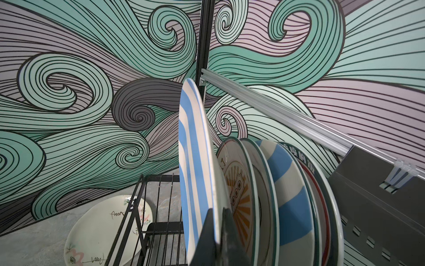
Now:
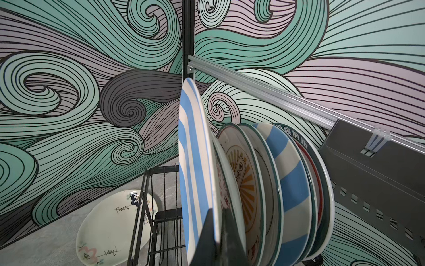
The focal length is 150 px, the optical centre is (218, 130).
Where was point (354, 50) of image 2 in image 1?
[372, 73]
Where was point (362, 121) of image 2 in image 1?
[381, 151]
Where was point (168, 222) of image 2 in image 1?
[160, 235]
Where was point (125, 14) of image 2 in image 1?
[146, 27]
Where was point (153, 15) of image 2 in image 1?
[172, 29]
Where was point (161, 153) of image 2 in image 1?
[165, 162]
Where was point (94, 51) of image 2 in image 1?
[113, 57]
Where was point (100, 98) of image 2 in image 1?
[113, 100]
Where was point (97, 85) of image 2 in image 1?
[111, 88]
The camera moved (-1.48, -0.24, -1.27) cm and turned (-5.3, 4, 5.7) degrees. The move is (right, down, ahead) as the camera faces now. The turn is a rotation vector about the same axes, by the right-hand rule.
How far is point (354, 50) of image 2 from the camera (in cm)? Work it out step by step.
In image 1: (372, 73)
Lens distortion: small, but non-square pixels can throw off triangulation
Estimated depth ~ 26.1 cm
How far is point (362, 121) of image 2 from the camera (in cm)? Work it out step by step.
In image 1: (381, 151)
Lens distortion: small
Without the rotation = (381, 151) rotated by (5.3, -4, -5.7) degrees = (360, 121)
Disparity in x = 360 - 362 = -2 px, too small to triangulate
Estimated depth ~ 27.1 cm
